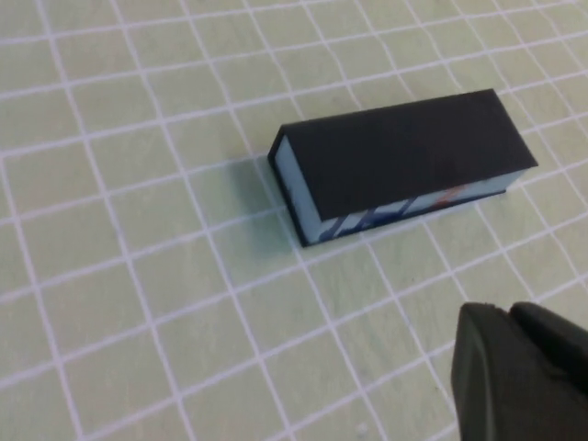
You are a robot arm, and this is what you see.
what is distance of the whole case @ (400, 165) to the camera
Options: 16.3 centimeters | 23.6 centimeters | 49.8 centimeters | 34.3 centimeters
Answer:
34.3 centimeters
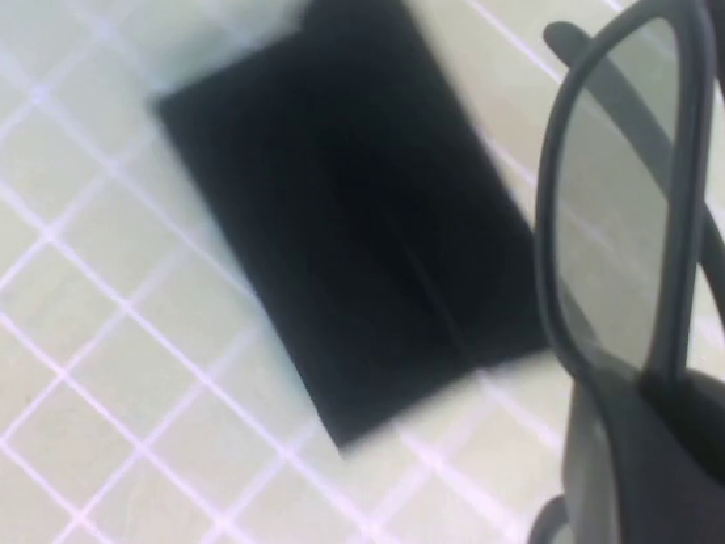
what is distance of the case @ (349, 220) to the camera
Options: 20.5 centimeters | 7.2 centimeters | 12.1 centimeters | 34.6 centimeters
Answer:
34.6 centimeters
